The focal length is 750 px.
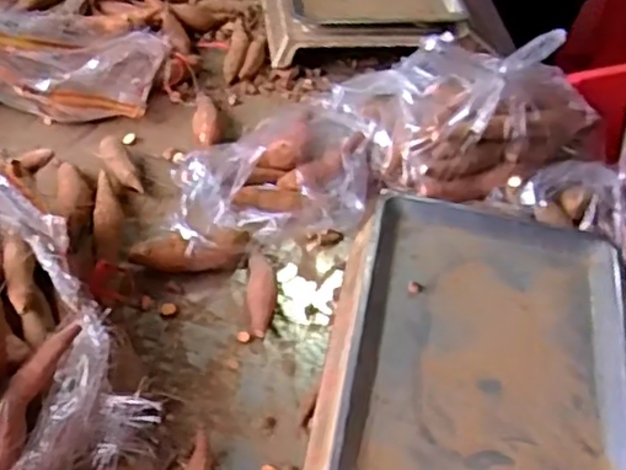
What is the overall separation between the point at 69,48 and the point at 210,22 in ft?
0.81

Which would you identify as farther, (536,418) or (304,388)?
(304,388)

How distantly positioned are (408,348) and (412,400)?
5.0cm

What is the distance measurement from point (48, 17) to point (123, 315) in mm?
401

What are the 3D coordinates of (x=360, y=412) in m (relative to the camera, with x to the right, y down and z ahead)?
(0.039, 0.147, 0.630)

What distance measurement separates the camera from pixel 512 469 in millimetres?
620

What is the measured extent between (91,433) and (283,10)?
0.65m

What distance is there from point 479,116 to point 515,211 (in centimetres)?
11.0

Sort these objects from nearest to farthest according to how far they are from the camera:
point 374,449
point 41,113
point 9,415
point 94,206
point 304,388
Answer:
point 9,415, point 374,449, point 304,388, point 94,206, point 41,113

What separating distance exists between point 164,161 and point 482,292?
0.42 metres

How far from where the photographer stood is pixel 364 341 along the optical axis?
0.67m

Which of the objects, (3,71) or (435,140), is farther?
(3,71)

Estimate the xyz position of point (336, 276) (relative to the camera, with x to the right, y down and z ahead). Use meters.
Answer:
(0.025, 0.046, 0.845)

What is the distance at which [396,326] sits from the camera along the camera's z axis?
2.274ft

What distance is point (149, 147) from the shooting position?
3.066 feet

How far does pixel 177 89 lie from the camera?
0.99 meters

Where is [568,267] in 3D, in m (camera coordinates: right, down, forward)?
(0.244, 0.031, 0.751)

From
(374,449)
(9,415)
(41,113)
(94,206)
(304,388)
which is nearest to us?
(9,415)

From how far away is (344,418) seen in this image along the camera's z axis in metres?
0.62

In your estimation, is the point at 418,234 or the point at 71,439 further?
the point at 418,234

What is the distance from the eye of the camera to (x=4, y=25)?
0.88m

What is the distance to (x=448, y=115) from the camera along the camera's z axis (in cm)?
79.9

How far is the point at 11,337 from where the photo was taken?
23.22 inches
